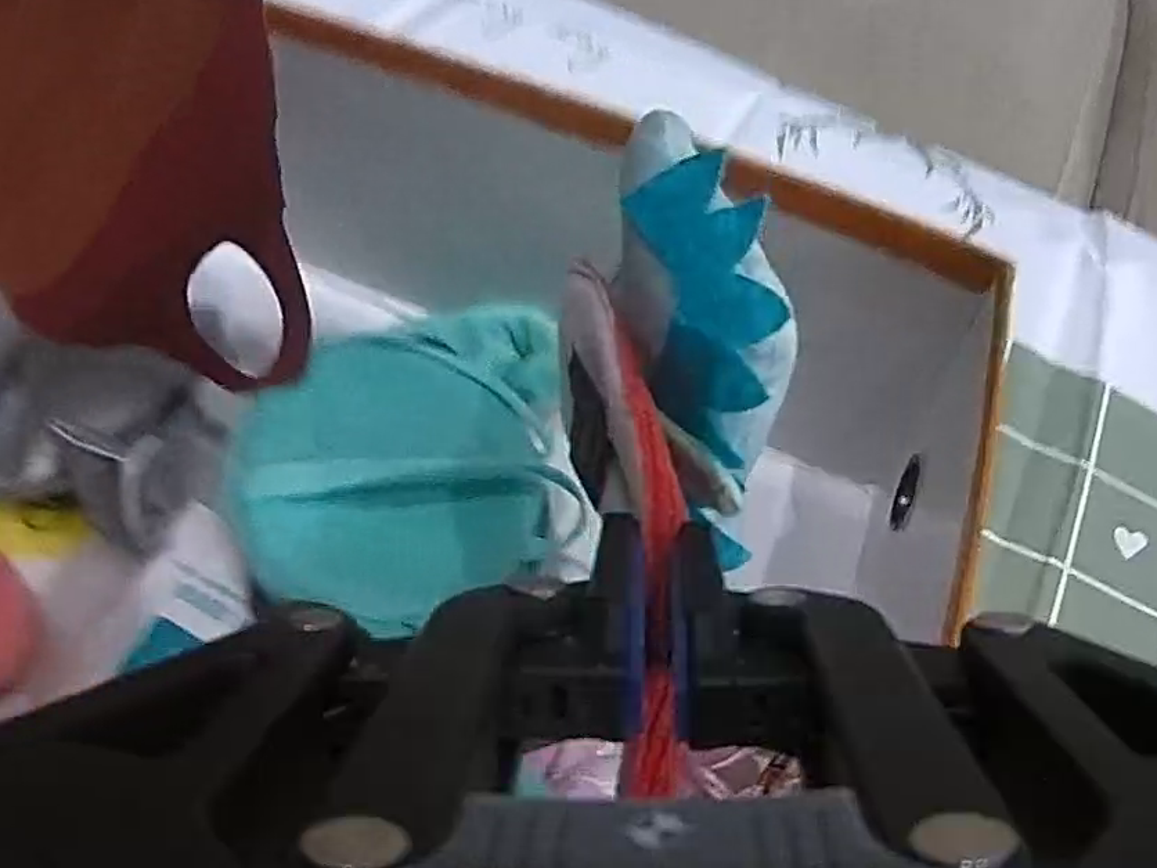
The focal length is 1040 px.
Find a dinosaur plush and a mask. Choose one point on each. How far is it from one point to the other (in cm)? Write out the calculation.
Dinosaur plush: pixel (700, 323), depth: about 15.8 cm
Mask: pixel (57, 32), depth: about 19.9 cm
Difference in the image plane: about 15.5 cm
Depth difference = 19.9 - 15.8 = 4.1 cm
Straight-line distance = sqrt(difference in the image plane^2 + depth difference^2) = sqrt(15.5^2 + 4.1^2) = 16.0 cm
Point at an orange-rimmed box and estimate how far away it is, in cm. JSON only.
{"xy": [979, 417], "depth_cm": 22.6}
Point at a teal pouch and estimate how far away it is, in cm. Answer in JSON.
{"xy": [389, 447], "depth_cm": 26.4}
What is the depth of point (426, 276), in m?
0.336
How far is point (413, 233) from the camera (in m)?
0.323
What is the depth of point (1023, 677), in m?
0.084
